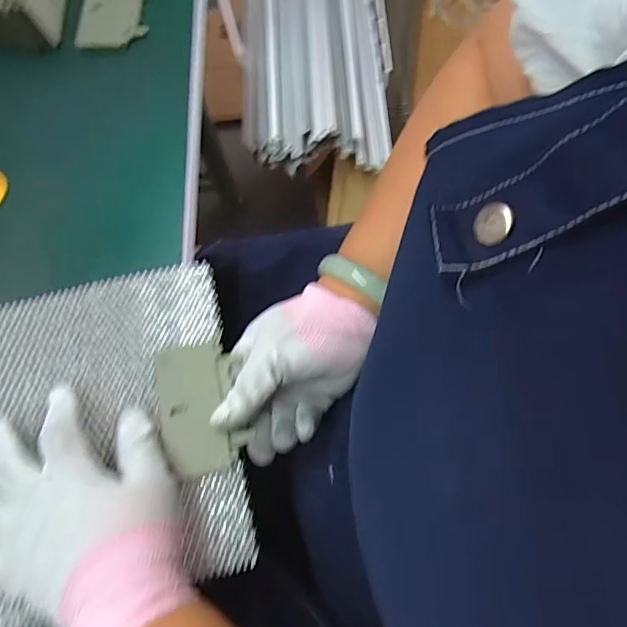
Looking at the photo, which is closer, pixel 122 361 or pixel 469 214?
pixel 469 214

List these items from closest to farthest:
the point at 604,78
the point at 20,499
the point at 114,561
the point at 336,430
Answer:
the point at 604,78 → the point at 114,561 → the point at 20,499 → the point at 336,430

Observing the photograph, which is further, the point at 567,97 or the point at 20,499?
the point at 20,499

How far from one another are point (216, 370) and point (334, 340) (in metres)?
0.09

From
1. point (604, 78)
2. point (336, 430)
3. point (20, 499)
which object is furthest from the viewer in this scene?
point (336, 430)

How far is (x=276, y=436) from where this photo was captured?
314mm

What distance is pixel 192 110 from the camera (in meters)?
0.43

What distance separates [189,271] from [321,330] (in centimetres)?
11.4

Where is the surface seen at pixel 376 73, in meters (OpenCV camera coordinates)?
(0.084, -0.316, 0.619)

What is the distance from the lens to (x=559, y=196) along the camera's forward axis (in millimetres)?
150

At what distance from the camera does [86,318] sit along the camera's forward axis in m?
0.35

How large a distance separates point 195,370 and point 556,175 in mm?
256

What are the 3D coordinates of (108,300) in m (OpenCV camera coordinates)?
(-0.144, -0.009, 0.351)

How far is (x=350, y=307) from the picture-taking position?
12.17 inches

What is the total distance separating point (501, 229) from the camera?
0.546 feet

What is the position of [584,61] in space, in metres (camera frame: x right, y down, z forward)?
(0.113, -0.105, 0.191)

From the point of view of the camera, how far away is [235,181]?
108.3cm

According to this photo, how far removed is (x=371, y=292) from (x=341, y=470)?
0.12m

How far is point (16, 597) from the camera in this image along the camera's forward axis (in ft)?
0.95

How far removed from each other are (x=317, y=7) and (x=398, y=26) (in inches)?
25.09

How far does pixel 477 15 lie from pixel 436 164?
0.86 m

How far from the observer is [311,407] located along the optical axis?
0.35 m

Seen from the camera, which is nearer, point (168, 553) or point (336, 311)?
point (168, 553)
